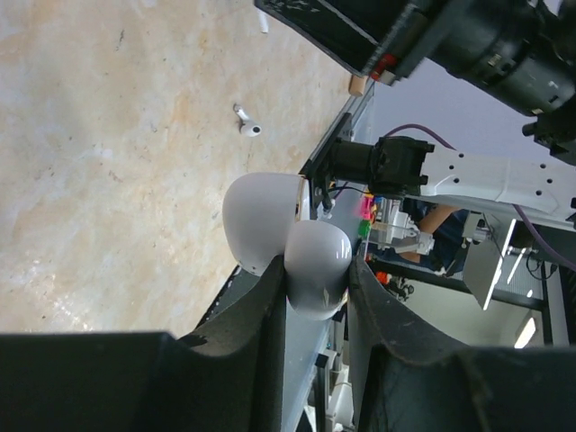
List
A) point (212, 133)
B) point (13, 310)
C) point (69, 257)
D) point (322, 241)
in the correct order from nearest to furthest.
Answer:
point (322, 241) < point (13, 310) < point (69, 257) < point (212, 133)

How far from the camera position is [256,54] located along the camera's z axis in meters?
0.34

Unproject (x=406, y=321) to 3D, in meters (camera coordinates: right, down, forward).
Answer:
(0.027, 0.024, 0.088)

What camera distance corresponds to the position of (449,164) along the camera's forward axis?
51.2 cm

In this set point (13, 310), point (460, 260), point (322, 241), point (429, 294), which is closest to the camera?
point (322, 241)

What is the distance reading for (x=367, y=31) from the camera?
230mm

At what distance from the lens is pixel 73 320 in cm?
21.5

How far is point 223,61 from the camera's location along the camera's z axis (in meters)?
0.29

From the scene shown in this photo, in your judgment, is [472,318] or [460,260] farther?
[472,318]

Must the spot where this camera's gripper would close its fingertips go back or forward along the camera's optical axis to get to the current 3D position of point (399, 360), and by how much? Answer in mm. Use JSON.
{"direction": "back", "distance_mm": 92}

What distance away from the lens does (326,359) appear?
854 mm

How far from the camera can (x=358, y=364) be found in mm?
102

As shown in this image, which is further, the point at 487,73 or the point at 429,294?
the point at 429,294

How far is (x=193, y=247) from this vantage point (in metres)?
0.31

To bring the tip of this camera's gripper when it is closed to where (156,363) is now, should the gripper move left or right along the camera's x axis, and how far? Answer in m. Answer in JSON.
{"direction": "left", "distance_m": 0.024}

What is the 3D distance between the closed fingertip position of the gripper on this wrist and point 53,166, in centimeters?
13.0

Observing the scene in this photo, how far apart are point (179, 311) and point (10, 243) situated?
155 mm

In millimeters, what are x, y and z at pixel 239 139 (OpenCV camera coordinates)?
(-41, -66, 340)

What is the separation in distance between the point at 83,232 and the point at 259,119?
8.01 inches

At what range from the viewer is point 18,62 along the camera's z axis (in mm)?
160

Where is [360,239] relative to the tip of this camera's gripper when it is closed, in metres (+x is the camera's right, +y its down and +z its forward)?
(0.191, 0.047, 0.923)

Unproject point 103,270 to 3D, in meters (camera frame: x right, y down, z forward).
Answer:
(-0.103, 0.031, 0.227)

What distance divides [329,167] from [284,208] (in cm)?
46.4

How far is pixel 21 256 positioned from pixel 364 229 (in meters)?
0.92

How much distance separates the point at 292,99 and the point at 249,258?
318 mm

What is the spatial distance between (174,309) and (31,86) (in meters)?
0.18

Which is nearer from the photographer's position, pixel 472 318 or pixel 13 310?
pixel 13 310
